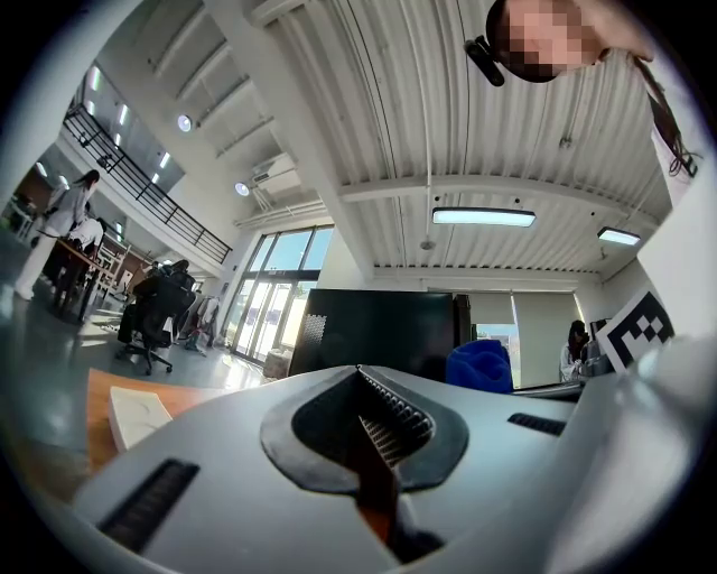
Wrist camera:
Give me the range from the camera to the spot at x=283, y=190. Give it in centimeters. 522.5 cm
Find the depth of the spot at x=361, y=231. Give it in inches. 100.7 in
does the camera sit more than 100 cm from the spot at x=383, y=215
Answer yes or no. yes
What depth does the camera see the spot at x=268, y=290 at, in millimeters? 4941 mm
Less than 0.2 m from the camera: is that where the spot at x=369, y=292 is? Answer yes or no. no
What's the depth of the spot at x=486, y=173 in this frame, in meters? 1.402 m
